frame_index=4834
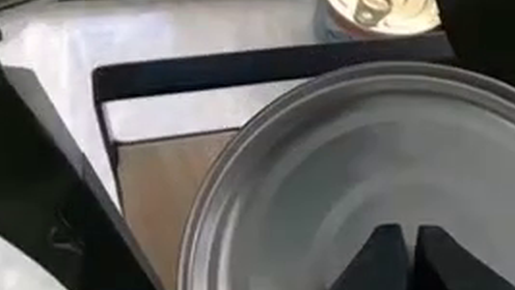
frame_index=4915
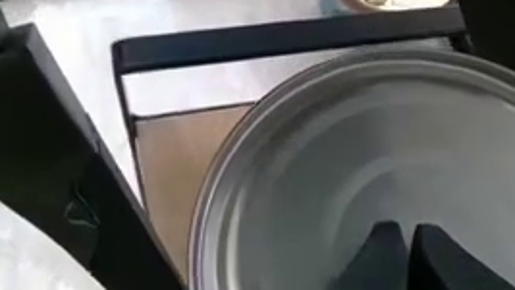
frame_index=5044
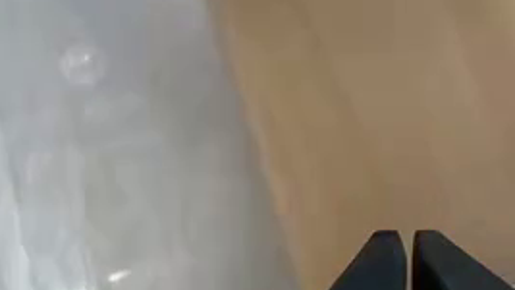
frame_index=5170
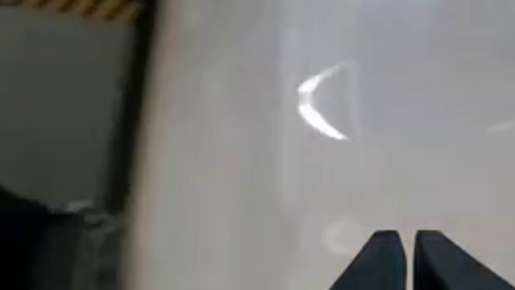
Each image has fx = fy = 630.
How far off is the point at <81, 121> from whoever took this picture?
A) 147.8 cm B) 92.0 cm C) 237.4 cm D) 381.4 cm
A

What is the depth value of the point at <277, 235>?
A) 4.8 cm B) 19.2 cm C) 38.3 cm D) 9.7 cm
C

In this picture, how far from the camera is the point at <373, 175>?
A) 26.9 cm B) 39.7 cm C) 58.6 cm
B

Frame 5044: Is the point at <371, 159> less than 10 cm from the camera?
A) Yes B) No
B

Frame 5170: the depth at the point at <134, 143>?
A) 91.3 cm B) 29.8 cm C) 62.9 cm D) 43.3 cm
D

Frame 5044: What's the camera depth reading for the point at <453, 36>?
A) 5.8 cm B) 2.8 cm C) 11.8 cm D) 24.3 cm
D

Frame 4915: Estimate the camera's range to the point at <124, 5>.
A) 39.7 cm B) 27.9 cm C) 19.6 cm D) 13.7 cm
A

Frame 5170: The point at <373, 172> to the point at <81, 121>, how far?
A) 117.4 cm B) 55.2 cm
A

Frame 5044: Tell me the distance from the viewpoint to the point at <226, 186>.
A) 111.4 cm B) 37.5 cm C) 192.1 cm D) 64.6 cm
B

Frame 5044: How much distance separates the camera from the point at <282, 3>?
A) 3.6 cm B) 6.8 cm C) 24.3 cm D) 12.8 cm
C

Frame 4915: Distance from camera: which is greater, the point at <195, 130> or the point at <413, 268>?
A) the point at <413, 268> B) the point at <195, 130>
B

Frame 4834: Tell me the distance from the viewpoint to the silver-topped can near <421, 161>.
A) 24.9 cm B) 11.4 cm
B

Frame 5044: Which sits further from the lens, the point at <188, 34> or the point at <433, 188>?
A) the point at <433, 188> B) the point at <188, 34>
B

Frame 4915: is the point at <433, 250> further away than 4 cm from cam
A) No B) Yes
B

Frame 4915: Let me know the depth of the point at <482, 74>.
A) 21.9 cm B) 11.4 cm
B

